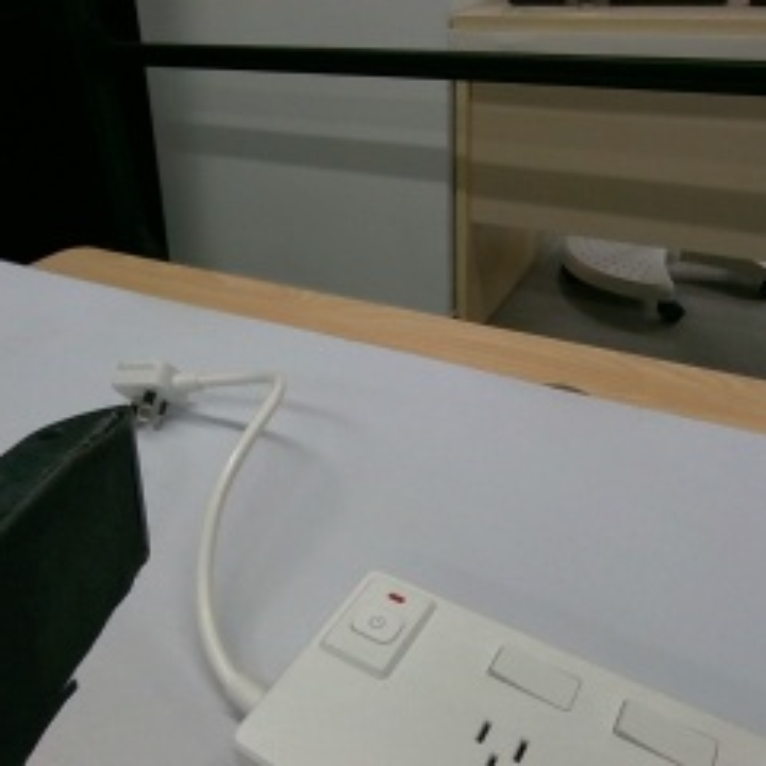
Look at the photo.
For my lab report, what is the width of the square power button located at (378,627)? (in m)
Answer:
0.025 m
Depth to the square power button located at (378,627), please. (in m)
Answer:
0.253 m
